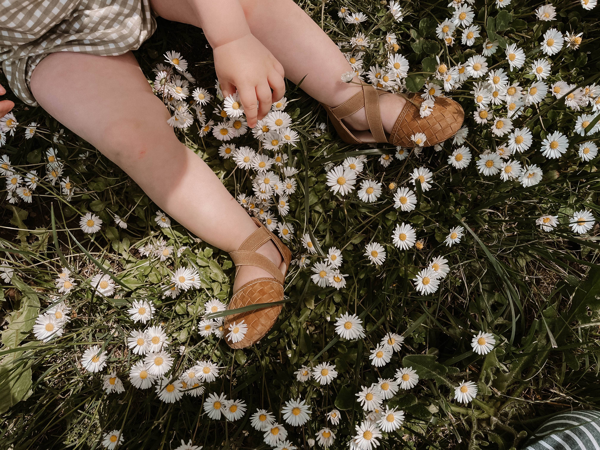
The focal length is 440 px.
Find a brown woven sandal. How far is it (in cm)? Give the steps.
Location: (405, 121)
Opposite edges: (327, 113), (461, 122)
Apparent size = sqrt((461 - 327)^2 + (122 - 113)^2) = 134 px
Actual size ≈ 12.3 cm
Distance from the camera = focal length * actual size / apparent size = 440 * 12.3 / 134 = 40.4 cm
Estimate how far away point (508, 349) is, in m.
0.38
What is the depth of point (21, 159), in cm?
44.8
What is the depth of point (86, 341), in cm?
42.1
